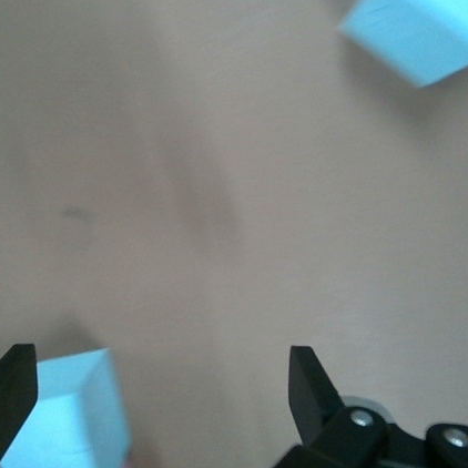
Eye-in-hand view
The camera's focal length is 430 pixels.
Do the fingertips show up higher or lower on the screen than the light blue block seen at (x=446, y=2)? Lower.
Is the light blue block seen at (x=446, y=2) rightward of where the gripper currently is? Yes.
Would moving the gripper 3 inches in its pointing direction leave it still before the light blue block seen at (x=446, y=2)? No.
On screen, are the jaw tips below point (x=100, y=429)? No.
